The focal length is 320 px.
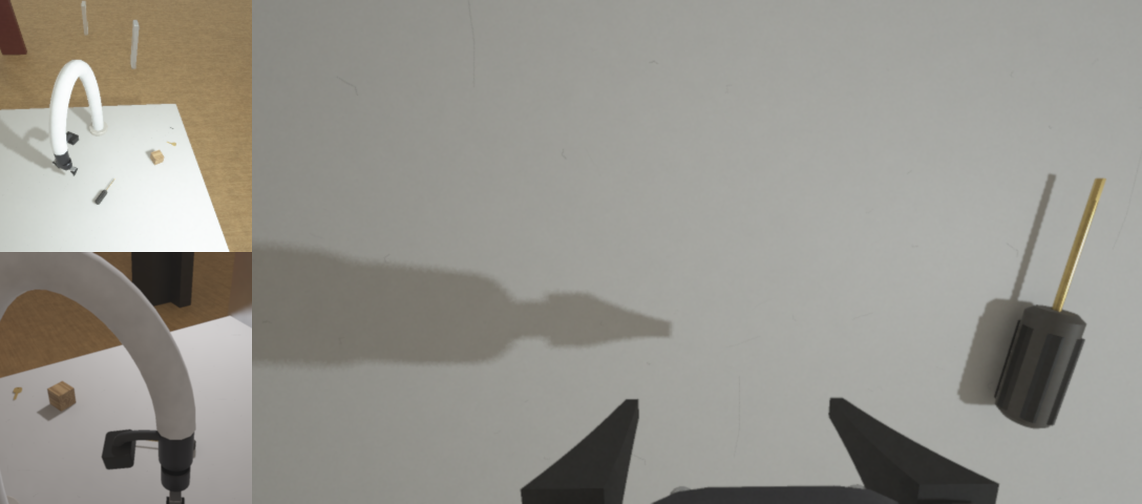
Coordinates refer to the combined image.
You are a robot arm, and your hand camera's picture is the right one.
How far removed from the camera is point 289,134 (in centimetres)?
13.9

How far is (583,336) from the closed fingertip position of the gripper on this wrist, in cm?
8.7

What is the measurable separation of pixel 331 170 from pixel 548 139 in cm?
9.9

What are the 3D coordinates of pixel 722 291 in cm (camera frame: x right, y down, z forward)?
(1.3, 2.0, 15.9)

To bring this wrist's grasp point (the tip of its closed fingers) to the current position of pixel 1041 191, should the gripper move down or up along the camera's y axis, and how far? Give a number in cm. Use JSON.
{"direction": "up", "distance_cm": 8.4}

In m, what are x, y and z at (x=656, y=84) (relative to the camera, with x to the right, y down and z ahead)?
(-0.018, -0.073, 0.140)

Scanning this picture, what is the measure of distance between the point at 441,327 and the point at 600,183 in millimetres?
108

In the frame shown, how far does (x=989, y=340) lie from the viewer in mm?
169

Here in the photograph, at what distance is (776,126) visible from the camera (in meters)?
0.145

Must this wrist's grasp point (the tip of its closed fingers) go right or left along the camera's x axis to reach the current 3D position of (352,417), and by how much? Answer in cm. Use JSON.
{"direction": "left", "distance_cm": 19.4}

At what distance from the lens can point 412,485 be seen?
17.5 cm

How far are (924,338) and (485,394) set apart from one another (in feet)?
0.765

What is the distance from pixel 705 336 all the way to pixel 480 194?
0.417 ft

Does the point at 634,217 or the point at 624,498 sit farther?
the point at 624,498

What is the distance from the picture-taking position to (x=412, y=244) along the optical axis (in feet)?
0.490

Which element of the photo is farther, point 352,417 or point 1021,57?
point 352,417

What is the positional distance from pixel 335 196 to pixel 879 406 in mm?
290

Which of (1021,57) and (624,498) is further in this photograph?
(624,498)

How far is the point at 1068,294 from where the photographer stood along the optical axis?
165 millimetres

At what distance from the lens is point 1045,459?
185 mm

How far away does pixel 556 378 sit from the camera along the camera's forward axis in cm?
16.5

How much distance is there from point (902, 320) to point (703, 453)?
12.9cm

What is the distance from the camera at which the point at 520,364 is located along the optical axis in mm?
163

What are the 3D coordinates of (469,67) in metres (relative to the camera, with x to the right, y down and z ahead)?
(-0.098, -0.080, 0.136)

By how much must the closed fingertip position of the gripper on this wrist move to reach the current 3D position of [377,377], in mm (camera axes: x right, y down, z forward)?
(-177, 9, 50)
